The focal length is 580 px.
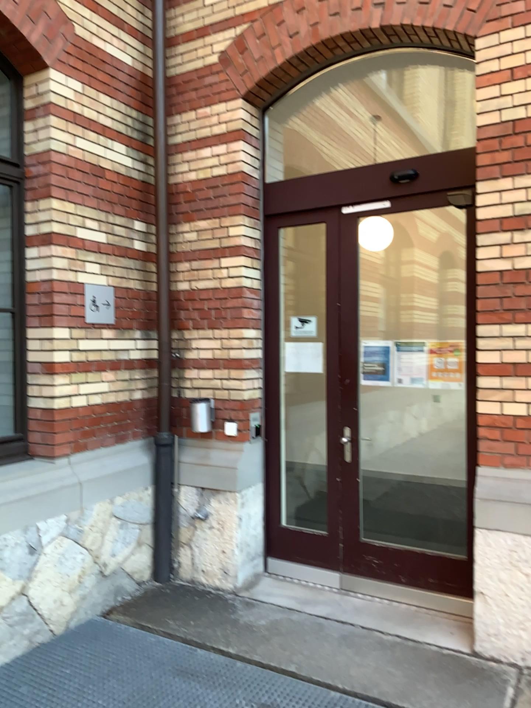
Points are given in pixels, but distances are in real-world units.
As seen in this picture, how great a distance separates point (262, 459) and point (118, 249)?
70.4 inches

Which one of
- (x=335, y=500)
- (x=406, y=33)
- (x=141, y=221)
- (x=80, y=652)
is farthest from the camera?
(x=141, y=221)

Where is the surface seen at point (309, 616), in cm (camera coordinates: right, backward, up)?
(27, -345, -160)

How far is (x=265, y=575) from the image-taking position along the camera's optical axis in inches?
159

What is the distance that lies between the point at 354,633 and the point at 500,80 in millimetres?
3113

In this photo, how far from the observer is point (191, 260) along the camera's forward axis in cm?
415

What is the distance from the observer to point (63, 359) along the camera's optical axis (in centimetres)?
360

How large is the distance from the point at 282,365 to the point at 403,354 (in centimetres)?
88

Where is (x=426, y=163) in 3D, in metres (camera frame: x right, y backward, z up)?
(0.99, -3.59, 1.13)

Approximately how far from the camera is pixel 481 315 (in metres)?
3.17

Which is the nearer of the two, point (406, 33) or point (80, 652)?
point (80, 652)

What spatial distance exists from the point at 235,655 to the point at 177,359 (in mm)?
1972

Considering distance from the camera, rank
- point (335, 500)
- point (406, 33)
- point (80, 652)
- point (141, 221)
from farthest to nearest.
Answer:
1. point (141, 221)
2. point (335, 500)
3. point (406, 33)
4. point (80, 652)

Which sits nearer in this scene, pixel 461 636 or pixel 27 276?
pixel 461 636

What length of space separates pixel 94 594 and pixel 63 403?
4.03 feet

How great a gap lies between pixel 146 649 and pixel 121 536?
91 cm

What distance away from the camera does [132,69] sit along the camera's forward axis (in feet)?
13.5

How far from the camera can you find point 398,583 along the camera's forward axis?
12.2 ft

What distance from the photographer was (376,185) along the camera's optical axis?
377 centimetres

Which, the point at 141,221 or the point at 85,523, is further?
the point at 141,221

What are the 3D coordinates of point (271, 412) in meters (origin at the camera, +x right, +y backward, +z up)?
(0.05, -4.22, -0.48)

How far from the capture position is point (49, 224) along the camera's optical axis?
3555mm

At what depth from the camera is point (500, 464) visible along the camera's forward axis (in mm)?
3096
